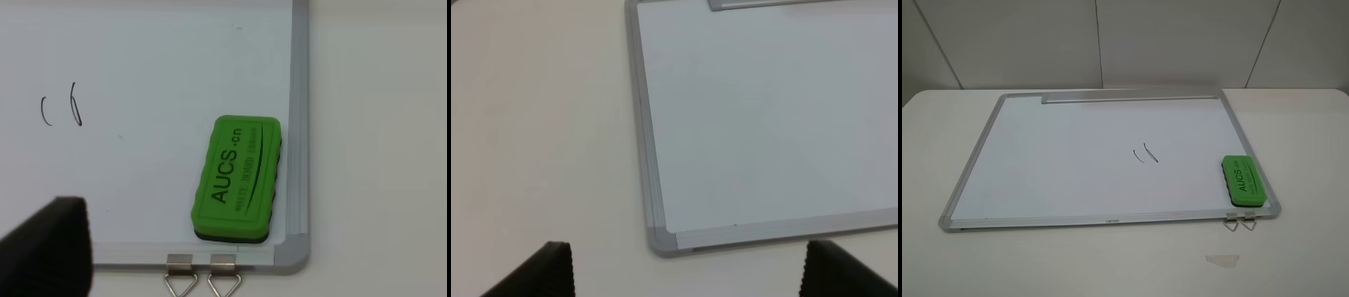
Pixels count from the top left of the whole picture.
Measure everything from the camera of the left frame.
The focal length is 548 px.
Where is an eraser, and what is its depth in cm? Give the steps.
Position in the image: (238, 175)
Edge pixels: (202, 173), (274, 183)
Size in pixels = sqrt((274 - 202)^2 + (183 - 173)^2) = 73 px
True size: about 5.7 cm
Depth = focal length * true size / size in pixels = 548 * 5.7 / 73 = 42.8 cm
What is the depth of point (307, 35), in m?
0.57
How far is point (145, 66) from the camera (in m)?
0.56
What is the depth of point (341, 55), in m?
0.55
